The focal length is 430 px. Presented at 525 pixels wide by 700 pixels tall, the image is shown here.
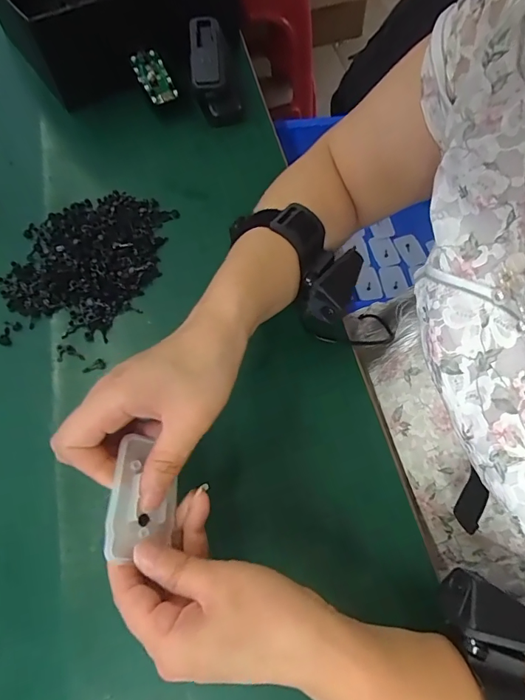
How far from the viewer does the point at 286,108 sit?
128.4 centimetres

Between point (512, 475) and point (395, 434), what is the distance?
14.0 cm

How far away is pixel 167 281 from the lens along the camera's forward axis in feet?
1.31

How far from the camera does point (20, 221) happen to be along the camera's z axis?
44.6 cm

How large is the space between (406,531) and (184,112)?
0.47 m

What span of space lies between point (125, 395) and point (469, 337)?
198 mm

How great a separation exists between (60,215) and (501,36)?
1.201ft

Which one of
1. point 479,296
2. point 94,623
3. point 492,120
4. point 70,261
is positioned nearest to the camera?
point 492,120

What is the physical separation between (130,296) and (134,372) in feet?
0.57

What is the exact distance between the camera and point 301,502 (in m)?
0.31

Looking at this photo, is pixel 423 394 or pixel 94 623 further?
pixel 423 394

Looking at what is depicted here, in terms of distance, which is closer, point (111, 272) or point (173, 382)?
point (173, 382)

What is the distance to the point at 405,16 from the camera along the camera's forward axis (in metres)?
0.72

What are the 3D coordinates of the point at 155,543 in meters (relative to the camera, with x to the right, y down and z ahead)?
(-0.057, 0.105, 0.227)

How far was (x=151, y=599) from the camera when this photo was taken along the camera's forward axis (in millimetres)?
206

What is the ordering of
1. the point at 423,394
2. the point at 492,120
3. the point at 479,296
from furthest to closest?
the point at 423,394 > the point at 479,296 > the point at 492,120

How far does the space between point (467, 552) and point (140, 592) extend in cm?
26.4

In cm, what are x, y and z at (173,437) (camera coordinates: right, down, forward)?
(-4.9, 4.9, 23.6)

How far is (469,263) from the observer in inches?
9.81

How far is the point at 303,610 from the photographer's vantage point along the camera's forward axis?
193 mm

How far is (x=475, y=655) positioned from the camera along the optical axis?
21.3cm

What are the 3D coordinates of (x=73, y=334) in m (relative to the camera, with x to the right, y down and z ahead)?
(-0.158, -0.011, 0.367)

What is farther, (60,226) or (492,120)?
(60,226)
